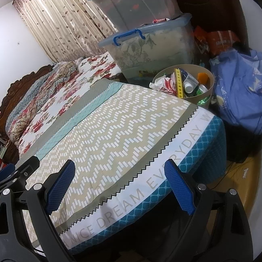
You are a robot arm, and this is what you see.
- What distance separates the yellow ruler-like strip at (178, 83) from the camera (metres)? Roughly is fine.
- 0.33m
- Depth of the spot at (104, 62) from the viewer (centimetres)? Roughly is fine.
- 109cm
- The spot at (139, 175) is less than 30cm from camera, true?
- yes
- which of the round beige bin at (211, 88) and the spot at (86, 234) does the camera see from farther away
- the round beige bin at (211, 88)
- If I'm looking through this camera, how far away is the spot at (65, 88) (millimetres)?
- 1166mm
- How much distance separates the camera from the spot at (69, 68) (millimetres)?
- 1289mm
